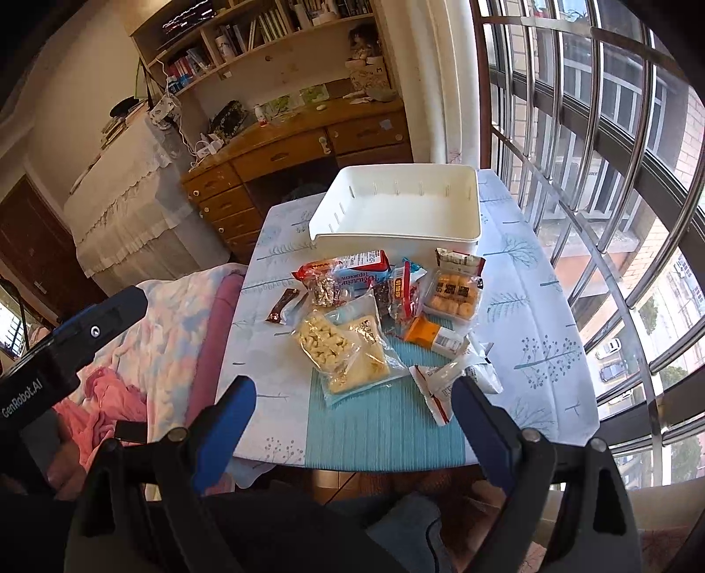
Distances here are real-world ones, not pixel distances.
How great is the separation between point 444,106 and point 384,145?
0.612 metres

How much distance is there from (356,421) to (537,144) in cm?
74.2

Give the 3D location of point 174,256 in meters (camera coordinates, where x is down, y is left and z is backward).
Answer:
(-0.305, 1.162, -1.455)

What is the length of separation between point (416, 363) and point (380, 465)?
16.3 centimetres

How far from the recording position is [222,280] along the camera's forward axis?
0.821 meters

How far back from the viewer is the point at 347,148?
1.066 meters

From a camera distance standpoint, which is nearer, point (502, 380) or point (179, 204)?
point (502, 380)

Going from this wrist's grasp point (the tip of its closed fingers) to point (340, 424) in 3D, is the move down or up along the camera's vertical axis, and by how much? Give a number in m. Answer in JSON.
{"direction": "down", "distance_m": 0.144}

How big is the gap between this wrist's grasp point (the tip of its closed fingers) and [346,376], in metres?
0.267

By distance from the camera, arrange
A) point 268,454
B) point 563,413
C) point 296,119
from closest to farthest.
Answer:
point 563,413, point 268,454, point 296,119

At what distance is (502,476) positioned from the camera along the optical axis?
6.6 cm

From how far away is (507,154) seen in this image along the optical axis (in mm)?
639

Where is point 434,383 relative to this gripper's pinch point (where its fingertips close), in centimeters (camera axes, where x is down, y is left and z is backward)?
(6.7, -10.4, -20.2)

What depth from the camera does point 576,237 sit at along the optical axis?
0.401 m

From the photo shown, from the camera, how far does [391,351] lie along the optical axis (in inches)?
15.48

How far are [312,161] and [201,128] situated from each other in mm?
884

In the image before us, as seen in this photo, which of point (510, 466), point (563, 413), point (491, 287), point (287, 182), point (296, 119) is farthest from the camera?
point (287, 182)

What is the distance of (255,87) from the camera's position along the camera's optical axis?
3.778 feet

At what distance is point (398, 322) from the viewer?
41.4cm

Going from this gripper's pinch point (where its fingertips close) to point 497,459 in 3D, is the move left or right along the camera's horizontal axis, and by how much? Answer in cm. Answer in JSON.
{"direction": "right", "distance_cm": 4.8}

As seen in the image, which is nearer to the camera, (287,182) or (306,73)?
(306,73)

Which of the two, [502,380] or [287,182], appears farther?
[287,182]

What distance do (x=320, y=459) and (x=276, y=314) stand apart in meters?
0.278

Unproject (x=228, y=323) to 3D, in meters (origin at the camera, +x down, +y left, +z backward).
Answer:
(0.065, 0.414, -0.824)

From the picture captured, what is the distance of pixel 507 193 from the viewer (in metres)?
0.550

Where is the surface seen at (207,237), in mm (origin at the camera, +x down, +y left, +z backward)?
(-417, 922, -1492)

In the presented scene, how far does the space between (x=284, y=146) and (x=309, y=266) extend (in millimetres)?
890
